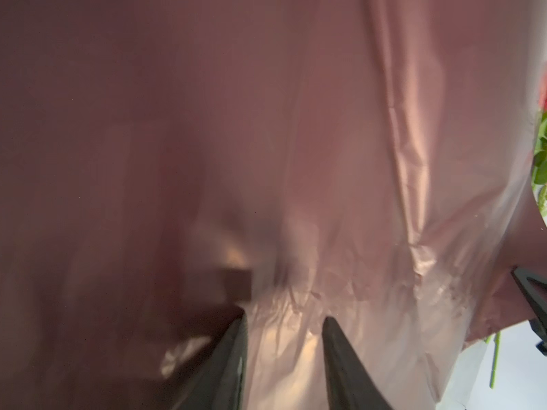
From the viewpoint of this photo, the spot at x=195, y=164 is 3 in away.
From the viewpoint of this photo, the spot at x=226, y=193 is 3 in away.
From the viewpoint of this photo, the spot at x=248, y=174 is 4 in away.
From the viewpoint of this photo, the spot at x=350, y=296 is 6 in away.
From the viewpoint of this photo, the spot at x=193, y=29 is 3 in away.
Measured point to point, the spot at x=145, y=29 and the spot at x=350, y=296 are 6 in apart.
